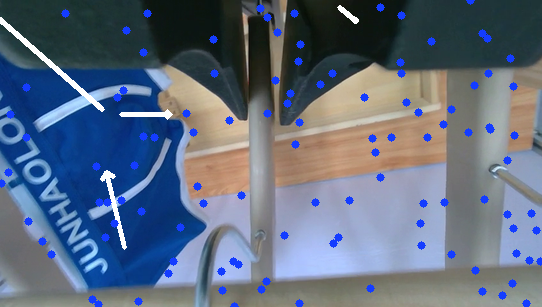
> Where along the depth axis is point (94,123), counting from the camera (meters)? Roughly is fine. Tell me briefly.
The camera's distance to point (94,123) comes out to 0.26 m.
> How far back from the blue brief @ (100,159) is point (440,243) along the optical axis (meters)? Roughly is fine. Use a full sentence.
The distance from the camera to point (440,243) exceeds that to the blue brief @ (100,159) by 0.16 m.
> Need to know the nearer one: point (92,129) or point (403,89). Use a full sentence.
Of point (403,89) and point (92,129), the one nearer the lens is point (92,129).
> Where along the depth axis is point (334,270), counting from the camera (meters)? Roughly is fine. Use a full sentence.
Judging by eye, point (334,270) is 0.43 m from the camera.
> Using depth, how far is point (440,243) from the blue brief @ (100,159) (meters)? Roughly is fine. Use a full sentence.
The Euclidean distance from point (440,243) to the blue brief @ (100,159) measures 0.48 m.
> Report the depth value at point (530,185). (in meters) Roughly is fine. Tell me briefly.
Point (530,185) sits 0.48 m from the camera.
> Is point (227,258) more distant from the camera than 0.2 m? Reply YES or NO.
YES.
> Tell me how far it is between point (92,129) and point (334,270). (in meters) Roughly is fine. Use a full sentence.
The direct distance between point (92,129) and point (334,270) works out to 0.38 m.
